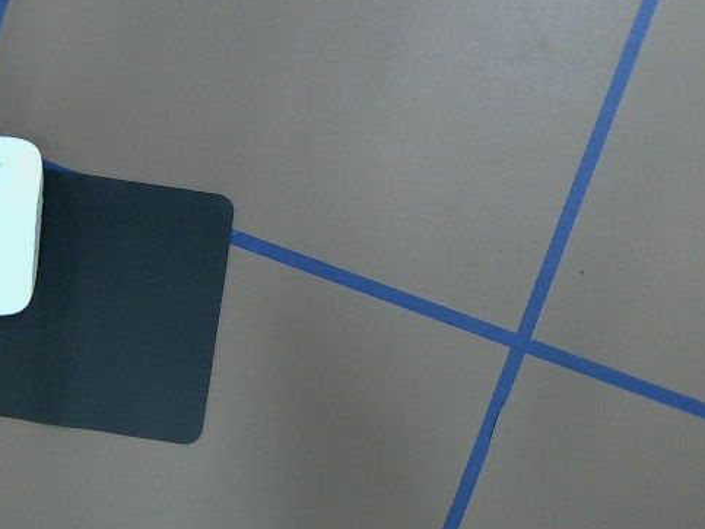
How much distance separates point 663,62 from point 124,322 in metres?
0.392

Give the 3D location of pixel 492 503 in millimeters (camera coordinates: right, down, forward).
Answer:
(93, 158, 453)

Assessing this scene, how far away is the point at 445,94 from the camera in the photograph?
0.444 meters

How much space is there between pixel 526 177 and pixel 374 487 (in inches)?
8.94

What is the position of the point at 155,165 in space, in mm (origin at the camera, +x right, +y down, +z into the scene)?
(-129, -64, 433)

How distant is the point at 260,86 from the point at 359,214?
10.5cm

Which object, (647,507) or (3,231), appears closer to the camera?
(3,231)

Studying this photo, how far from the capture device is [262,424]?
1.449ft

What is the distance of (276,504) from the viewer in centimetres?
44.4

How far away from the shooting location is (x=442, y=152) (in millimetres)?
444

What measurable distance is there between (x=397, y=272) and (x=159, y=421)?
7.26 inches

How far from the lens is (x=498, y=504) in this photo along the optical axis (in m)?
0.453

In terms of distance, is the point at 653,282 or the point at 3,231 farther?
the point at 653,282

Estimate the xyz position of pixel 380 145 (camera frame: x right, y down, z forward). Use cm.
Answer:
(1.8, -7.8, 44.2)

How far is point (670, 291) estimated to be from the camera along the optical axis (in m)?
0.457

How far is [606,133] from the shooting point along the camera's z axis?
45.1 cm

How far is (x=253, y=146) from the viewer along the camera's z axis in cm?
43.6

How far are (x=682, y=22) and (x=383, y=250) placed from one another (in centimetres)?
24.7

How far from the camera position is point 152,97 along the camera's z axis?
43.2cm

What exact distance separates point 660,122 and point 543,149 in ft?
0.260

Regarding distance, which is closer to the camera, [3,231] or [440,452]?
[3,231]
